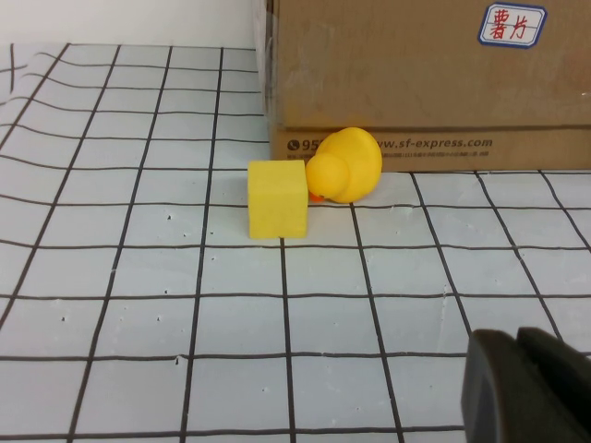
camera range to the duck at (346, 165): 14.5in
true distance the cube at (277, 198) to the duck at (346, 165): 2.3in
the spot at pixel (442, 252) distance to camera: 14.0in
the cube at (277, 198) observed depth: 13.4in
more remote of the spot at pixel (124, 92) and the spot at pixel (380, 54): the spot at pixel (124, 92)
